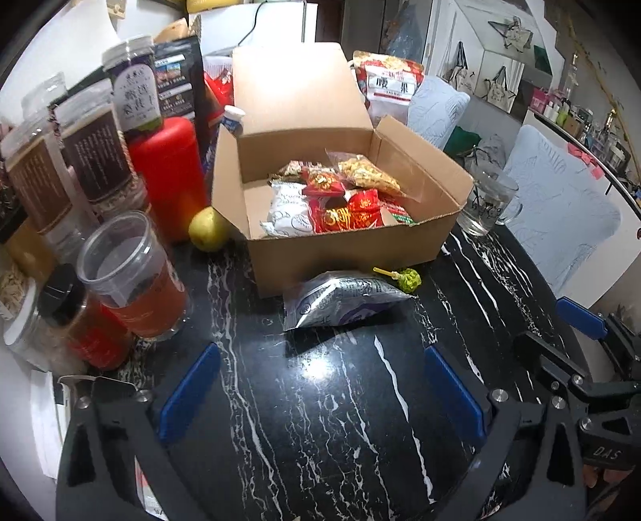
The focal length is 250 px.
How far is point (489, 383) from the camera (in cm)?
20.3
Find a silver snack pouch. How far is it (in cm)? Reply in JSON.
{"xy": [335, 297], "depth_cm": 21.1}
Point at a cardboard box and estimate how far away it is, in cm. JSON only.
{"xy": [299, 94], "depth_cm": 34.3}
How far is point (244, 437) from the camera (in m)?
0.168
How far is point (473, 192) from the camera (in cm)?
30.5
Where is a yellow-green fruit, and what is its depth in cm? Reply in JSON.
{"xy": [208, 227], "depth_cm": 25.6}
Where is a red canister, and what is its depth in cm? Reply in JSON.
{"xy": [165, 158], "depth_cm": 20.5}
